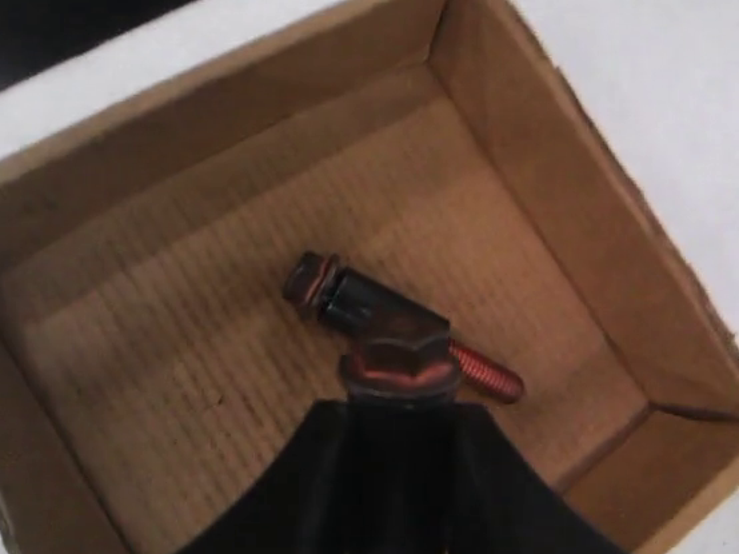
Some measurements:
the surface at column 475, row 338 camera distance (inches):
7.9
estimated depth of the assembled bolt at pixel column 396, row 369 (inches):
4.1
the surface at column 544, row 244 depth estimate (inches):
8.2
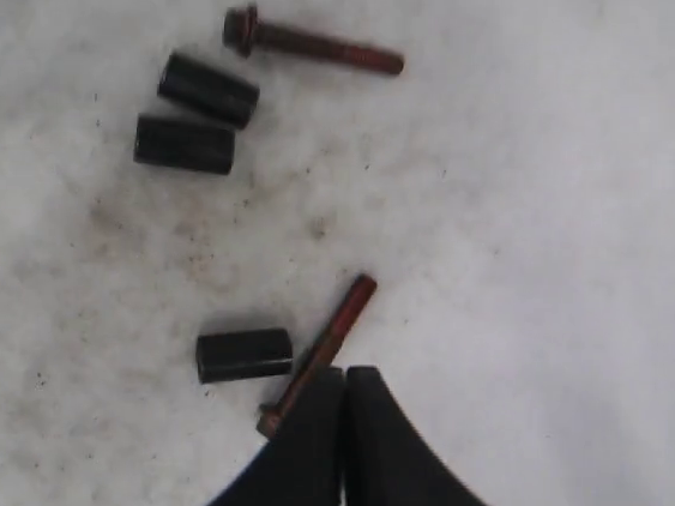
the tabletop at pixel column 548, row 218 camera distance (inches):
10.9
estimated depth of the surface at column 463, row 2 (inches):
10.3
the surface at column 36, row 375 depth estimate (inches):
8.3
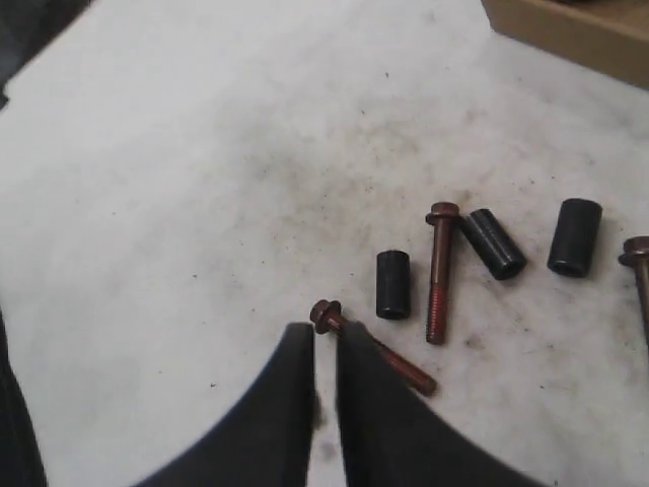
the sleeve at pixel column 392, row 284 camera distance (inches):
10.2
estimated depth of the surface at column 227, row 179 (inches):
14.8
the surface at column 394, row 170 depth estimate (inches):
12.2
